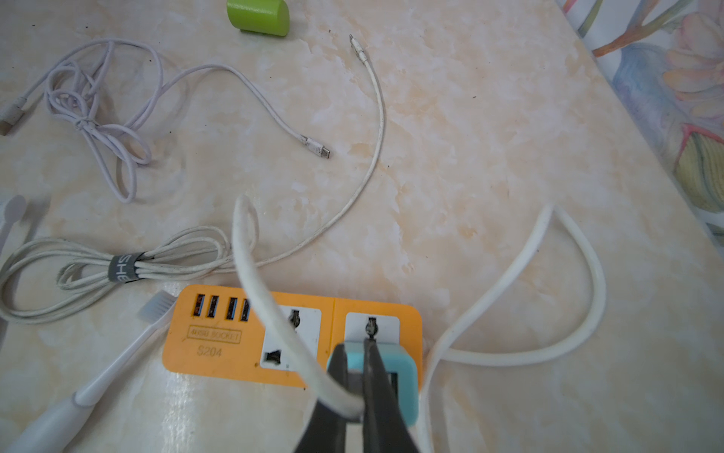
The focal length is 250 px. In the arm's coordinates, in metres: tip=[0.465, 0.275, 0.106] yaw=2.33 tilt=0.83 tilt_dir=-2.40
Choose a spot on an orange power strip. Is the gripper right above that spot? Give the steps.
Orange power strip: at (220, 343)
Where the gripper would land: (353, 348)
Gap right in the picture ≈ -0.080 m
Gap up in the picture ≈ 0.000 m
Picture right, in the arm's axes = (cos(yaw), sin(yaw)) = (cos(2.33), sin(2.33)) = (-0.688, 0.725)
Picture up, in the arm's axes = (-sin(yaw), cos(yaw)) = (-0.725, -0.688)
Move = gap right * picture right + gap up * picture up = -0.080 * (-0.688, 0.725) + 0.000 * (-0.725, -0.688) = (0.055, -0.058) m
New position = tip + move = (0.465, 0.275) + (0.055, -0.058) = (0.520, 0.217) m
Distance to move = sqrt(0.055^2 + (-0.058)^2) = 0.080 m
Lined up (within 0.02 m)? 0.080 >= 0.02, so no
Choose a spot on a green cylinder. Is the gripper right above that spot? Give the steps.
Green cylinder: at (262, 16)
Where the gripper would land: (353, 348)
Gap right in the picture ≈ -0.097 m
Gap up in the picture ≈ 0.283 m
Picture right, in the arm's axes = (cos(yaw), sin(yaw)) = (cos(2.33), sin(2.33)) = (-0.688, 0.725)
Picture up, in the arm's axes = (-sin(yaw), cos(yaw)) = (-0.725, -0.688)
Move = gap right * picture right + gap up * picture up = -0.097 * (-0.688, 0.725) + 0.283 * (-0.725, -0.688) = (-0.138, -0.265) m
New position = tip + move = (0.465, 0.275) + (-0.138, -0.265) = (0.327, 0.010) m
Distance to move = sqrt((-0.138)^2 + (-0.265)^2) = 0.299 m
Lined up (within 0.02 m)? 0.299 >= 0.02, so no
